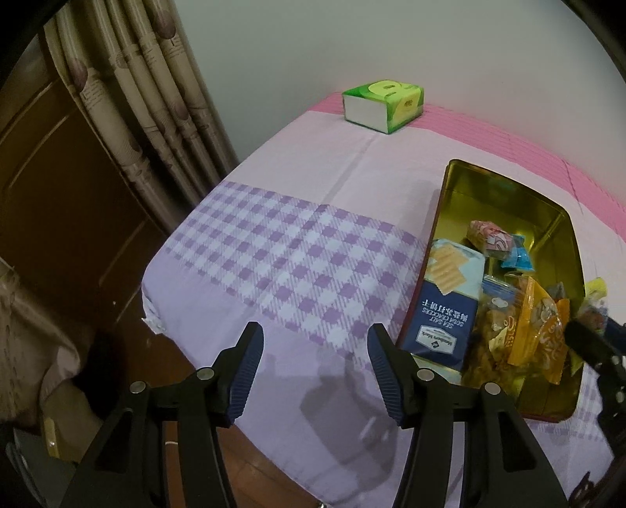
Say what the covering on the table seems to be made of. Fabric, probably cotton
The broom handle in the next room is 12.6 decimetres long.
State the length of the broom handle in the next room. The broom handle is 12.6 decimetres long.
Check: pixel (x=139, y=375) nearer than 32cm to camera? No.
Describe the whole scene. A table with a pink, white and lilac checked cloth stands against a pale wall, with a curtain and dark wooden panelling to the left. A shiny gold-coloured tray of wrapped snacks sits on the right, and a small green and white box is near the wall. Black gripper parts reach in from the bottom of the view.
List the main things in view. Table, cloth, green and white box, tray, snack packets, curtain, gripper jaws
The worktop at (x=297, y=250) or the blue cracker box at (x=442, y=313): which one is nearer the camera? The blue cracker box.
